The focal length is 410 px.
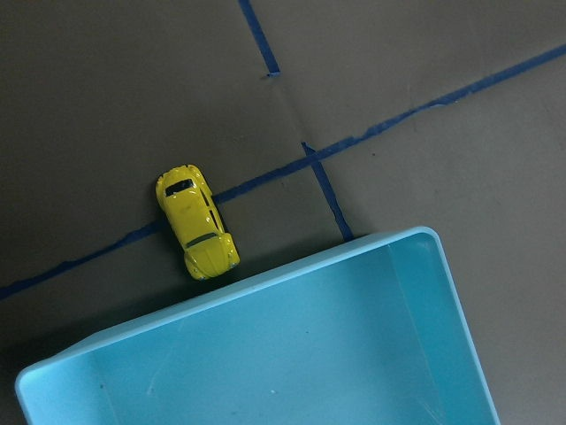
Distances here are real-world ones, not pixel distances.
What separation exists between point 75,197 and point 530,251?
47.4 centimetres

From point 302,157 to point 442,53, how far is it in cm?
18.6

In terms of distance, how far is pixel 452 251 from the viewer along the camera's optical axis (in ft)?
1.42

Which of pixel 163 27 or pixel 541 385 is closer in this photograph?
pixel 163 27

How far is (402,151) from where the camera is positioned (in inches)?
16.85

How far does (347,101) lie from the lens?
0.42 metres

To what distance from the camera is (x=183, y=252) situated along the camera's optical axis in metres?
0.40

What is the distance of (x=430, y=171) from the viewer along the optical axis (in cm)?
43.1

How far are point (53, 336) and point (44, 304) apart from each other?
3.2cm

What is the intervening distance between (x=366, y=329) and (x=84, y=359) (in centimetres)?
27.0

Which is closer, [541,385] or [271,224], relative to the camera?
[271,224]

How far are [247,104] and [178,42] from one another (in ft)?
0.30

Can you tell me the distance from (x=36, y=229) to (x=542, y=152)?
524mm

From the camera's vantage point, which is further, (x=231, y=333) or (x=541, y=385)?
(x=541, y=385)

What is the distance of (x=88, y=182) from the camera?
39.7 cm

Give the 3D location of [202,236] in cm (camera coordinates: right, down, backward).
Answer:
(-7.4, 2.3, -37.0)

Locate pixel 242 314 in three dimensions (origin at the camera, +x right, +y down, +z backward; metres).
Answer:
(-0.040, 0.102, -0.400)

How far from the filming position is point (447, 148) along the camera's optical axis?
1.417 feet

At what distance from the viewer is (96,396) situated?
374mm

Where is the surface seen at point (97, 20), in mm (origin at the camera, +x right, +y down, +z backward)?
(-182, -187, -400)

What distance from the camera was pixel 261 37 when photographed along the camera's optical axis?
0.41 meters
